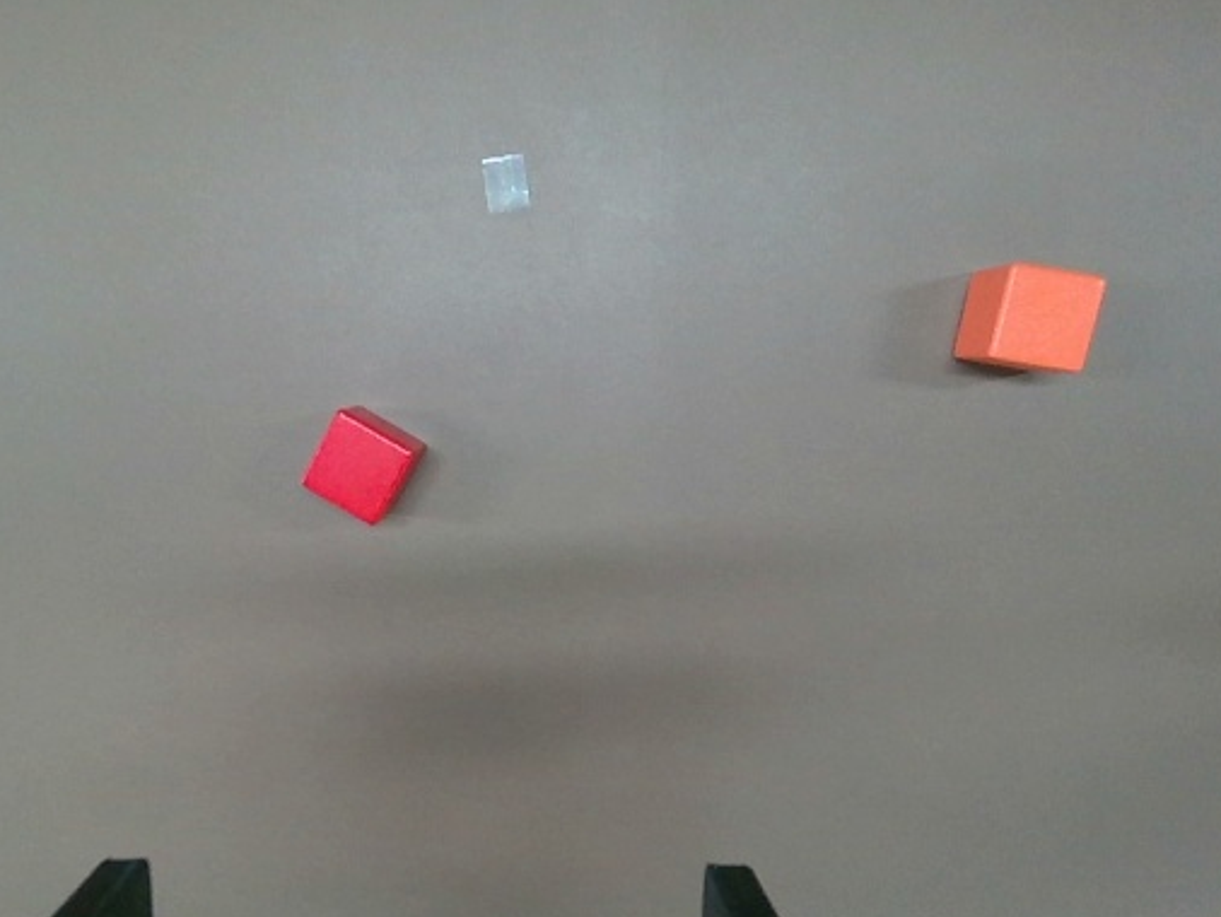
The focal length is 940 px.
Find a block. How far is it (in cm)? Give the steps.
Pixel: (1031, 314)
Edge pixels: (1020, 368), (1040, 266)
Apparent size = sqrt((1040 - 1020)^2 + (368 - 266)^2) = 104 px
Actual size ≈ 5.3 cm
Distance from the camera = focal length * actual size / apparent size = 940 * 5.3 / 104 = 47.9 cm
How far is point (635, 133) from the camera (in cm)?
52.0
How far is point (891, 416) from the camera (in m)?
0.54
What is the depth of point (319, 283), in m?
0.55
